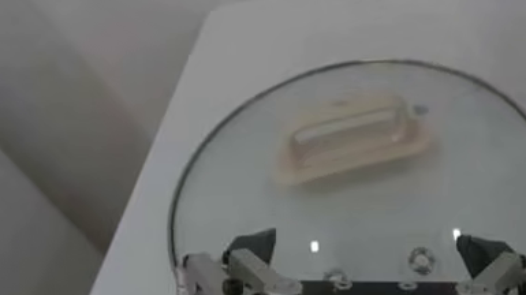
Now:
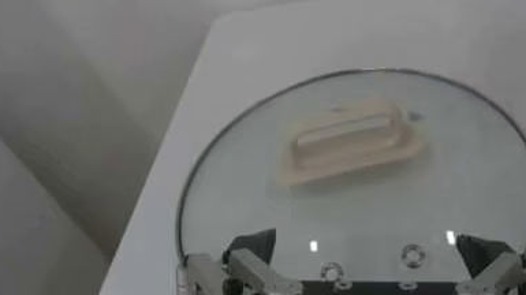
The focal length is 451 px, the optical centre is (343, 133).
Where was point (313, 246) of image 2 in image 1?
[314, 246]
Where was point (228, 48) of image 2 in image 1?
[224, 40]
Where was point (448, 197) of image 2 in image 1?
[458, 195]
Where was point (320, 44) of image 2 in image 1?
[319, 34]
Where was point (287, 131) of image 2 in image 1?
[285, 127]
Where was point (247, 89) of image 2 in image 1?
[244, 82]
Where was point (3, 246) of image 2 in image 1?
out of view
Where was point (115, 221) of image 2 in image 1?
[112, 220]
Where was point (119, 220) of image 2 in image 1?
[116, 218]
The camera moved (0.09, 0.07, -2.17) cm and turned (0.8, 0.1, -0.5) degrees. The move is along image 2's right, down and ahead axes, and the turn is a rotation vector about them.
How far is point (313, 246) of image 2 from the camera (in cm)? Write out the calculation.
In image 1: (314, 246)
Lens distortion: small
Without the rotation = (314, 246) rotated by (-0.8, -0.1, 0.5) degrees = (312, 252)
Parallax in y = 252 - 246 = 6 px, too small to triangulate
Depth ≈ 31.4 cm
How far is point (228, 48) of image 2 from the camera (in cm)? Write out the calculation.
In image 1: (224, 40)
Lens distortion: small
Without the rotation = (224, 40) rotated by (-0.8, -0.1, 0.5) degrees = (224, 45)
Parallax in x = 224 - 228 = -4 px, too small to triangulate
Depth ≈ 54.8 cm
